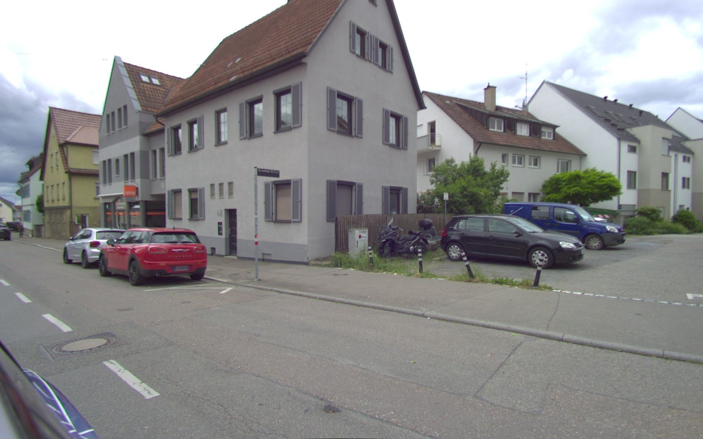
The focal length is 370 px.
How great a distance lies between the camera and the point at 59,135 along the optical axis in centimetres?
3276

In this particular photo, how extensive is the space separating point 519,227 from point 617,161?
24.4 meters

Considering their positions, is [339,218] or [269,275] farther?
[339,218]

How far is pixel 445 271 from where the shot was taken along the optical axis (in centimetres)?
984

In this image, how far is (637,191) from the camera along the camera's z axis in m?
30.4

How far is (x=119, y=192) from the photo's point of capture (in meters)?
23.1

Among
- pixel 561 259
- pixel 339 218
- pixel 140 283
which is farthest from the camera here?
pixel 339 218

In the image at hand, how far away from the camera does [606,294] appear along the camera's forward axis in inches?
274

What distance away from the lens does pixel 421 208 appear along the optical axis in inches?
700

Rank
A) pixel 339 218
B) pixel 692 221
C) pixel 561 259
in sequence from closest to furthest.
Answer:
pixel 561 259
pixel 339 218
pixel 692 221

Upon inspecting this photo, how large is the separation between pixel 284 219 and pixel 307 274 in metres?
3.28

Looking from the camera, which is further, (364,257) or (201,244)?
(364,257)

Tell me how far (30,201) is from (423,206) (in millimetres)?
48120

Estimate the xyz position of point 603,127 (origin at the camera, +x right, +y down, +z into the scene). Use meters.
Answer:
(20.05, -7.09, 29.32)

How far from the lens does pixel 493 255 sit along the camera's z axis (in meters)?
11.1

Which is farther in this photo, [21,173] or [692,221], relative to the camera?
[21,173]

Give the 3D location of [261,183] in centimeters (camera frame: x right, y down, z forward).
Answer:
(-337, -129, 1353)

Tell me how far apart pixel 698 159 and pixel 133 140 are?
49.2 meters

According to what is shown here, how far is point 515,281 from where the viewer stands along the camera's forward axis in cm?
804

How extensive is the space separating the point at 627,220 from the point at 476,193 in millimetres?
13924

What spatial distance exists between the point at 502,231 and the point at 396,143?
6559mm

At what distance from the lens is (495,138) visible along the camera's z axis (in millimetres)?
26103

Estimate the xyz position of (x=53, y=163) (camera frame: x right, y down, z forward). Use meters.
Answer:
(-28.62, -5.19, 34.66)
